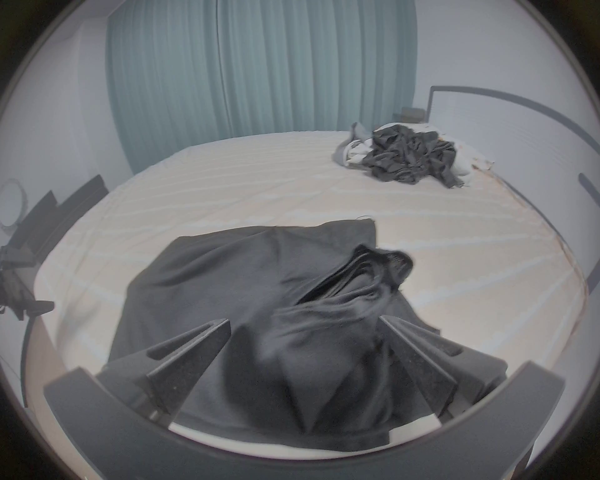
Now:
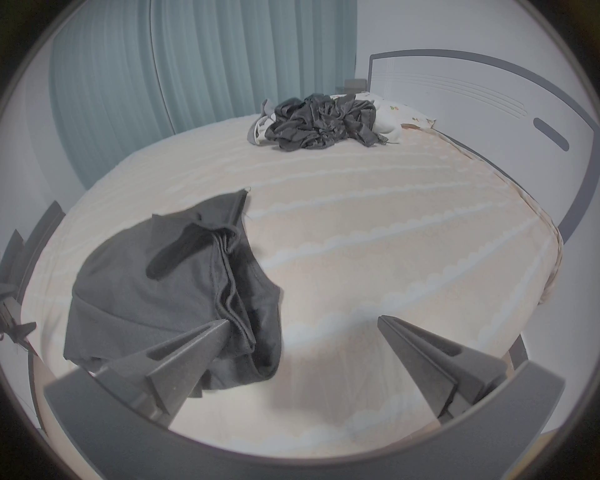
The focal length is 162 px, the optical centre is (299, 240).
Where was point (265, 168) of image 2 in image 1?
[371, 196]
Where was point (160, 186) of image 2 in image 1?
[247, 188]
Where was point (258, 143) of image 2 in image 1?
[346, 165]
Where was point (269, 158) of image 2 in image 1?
[369, 185]
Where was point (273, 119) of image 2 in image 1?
[367, 145]
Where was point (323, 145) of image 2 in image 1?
[413, 181]
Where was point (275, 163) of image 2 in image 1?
[377, 193]
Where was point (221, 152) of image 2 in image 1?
[307, 166]
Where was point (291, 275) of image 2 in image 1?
[438, 314]
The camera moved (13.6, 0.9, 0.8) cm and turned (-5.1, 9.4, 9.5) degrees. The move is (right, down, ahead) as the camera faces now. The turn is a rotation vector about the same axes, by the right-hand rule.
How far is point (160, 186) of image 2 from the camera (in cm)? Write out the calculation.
Same point in image 1: (247, 188)
Lens distortion: too large to triangulate
Estimated depth ≈ 29.4 cm
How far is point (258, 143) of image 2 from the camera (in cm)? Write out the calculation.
Same point in image 1: (346, 165)
Lens distortion: too large to triangulate
Estimated depth ≈ 38.8 cm
